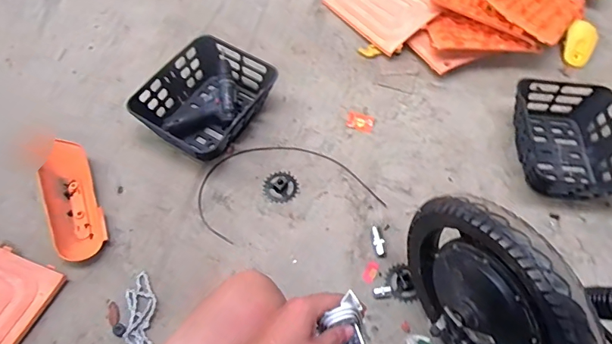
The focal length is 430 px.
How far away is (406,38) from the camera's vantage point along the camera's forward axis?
1.29m

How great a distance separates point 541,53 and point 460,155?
0.49m

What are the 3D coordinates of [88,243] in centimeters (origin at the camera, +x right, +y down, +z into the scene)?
(-48.9, 16.1, 95.9)

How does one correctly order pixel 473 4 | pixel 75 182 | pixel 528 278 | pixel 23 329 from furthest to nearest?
pixel 473 4 > pixel 75 182 > pixel 23 329 > pixel 528 278

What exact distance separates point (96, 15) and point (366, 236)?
1.06 m

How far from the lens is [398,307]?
0.93 meters

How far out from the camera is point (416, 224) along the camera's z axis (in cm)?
81.5

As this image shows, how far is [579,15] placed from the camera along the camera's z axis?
134.6 centimetres

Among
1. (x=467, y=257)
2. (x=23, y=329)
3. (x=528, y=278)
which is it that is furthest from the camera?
(x=23, y=329)

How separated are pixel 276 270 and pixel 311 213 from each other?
0.536ft

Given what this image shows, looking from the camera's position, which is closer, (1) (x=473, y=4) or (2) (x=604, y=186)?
(2) (x=604, y=186)

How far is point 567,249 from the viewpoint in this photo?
1.01 metres

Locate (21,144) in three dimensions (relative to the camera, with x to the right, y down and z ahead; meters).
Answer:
(-0.801, -0.078, 1.202)

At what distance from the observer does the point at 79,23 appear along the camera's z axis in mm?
1305

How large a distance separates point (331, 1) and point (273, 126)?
522mm

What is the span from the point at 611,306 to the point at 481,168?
0.55m

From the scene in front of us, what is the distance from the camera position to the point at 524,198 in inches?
42.72

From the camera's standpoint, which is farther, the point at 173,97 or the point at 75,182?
the point at 173,97

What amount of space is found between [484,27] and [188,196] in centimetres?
101.4

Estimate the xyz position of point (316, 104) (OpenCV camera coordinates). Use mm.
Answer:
(31, -191, 1203)

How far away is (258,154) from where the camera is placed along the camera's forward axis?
1.12 meters

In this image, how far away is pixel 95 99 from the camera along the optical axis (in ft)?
4.04

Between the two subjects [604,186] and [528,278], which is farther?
[604,186]
